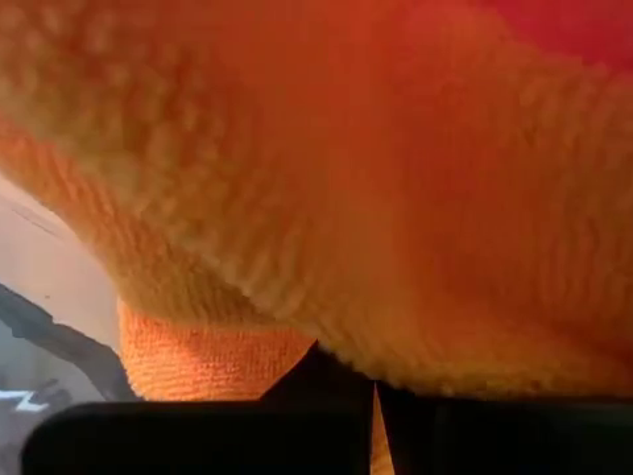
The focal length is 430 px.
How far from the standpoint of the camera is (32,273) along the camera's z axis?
0.762ft

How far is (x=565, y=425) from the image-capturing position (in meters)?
0.034

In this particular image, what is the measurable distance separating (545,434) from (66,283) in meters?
0.241

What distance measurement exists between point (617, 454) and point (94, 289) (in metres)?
0.229

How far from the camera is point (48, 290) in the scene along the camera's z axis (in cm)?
23.0

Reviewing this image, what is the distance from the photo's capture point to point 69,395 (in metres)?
0.239

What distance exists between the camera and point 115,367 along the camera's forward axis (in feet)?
0.731

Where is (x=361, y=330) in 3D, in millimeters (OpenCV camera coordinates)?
(8, 17, 76)

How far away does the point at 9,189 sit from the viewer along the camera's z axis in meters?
0.226

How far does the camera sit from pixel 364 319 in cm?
7.6

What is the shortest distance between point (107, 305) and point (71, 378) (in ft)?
0.176

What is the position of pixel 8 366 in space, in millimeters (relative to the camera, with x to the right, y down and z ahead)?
(-176, 74, 252)

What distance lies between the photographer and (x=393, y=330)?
76 millimetres

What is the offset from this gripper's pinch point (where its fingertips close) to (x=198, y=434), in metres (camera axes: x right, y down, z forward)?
(-0.026, -0.003, -0.073)

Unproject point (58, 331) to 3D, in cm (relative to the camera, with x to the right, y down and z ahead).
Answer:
(-13.7, 5.0, 23.3)

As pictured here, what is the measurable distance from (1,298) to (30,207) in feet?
0.198

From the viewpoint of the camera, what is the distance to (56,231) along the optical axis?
0.220 metres

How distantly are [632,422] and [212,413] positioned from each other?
0.035 m

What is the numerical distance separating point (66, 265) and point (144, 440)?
0.218 m
